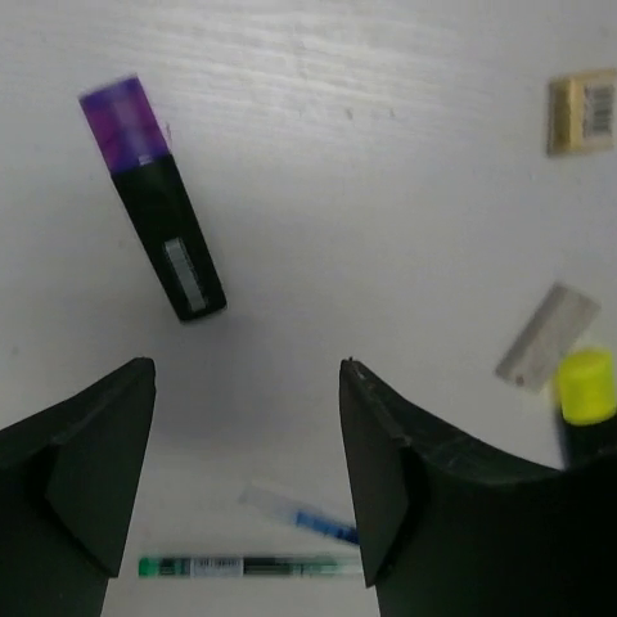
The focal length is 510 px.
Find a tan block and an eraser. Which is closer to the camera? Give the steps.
Tan block: pixel (581, 111), depth ≈ 21.4 cm
Eraser: pixel (546, 337), depth ≈ 24.7 cm
Depths: 21.4 < 24.7
Closer to the camera: tan block
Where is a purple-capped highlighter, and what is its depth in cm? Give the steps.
Pixel: (152, 193)
Opposite edges: (107, 85), (205, 315)
Span in pixels = √((205 - 107)² + (315 - 85)²) = 250 px
Physical span ≈ 10.3 cm
Distance = focal length × physical span / span in pixels = 510 × 10.3 / 250 = 21.0 cm
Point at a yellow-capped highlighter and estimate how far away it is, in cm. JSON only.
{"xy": [584, 387], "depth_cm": 25.3}
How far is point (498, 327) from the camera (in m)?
0.256
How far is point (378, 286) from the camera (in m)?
0.245
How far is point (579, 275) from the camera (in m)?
0.250
